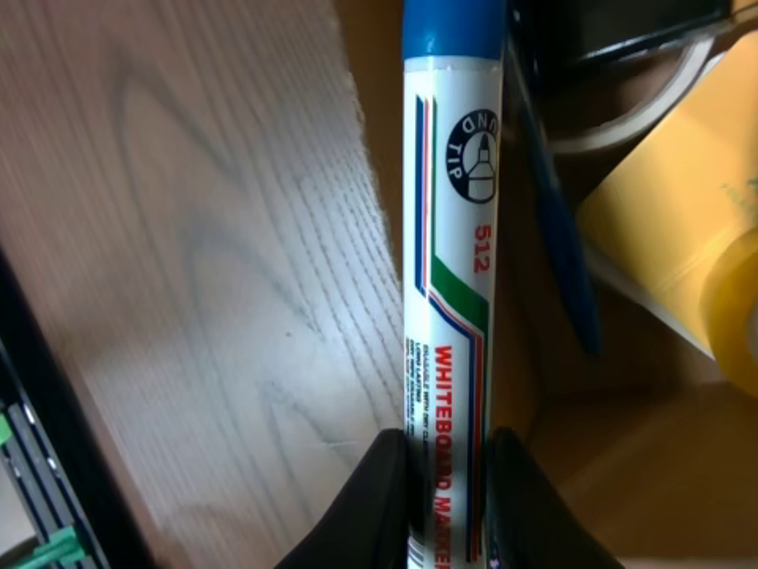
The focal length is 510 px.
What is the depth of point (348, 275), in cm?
24.1
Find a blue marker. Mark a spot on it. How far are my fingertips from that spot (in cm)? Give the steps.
Where the fingertips would meet: pixel (442, 470), depth ≈ 9.5 cm
Blue marker: pixel (454, 29), depth ≈ 6.7 cm
Ahead = object depth - fingertip depth = 6.7 - 9.5 = -2.8 cm
Right of the fingertips ≈ 0.2 cm
Down from the fingertips ≈ -6.8 cm
Total distance = √(ahead² + right² + down²) = √((-2.8)² + 0.2² + (-6.8)²) = 7.4 cm
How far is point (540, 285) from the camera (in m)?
0.205
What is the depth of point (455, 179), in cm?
7.2
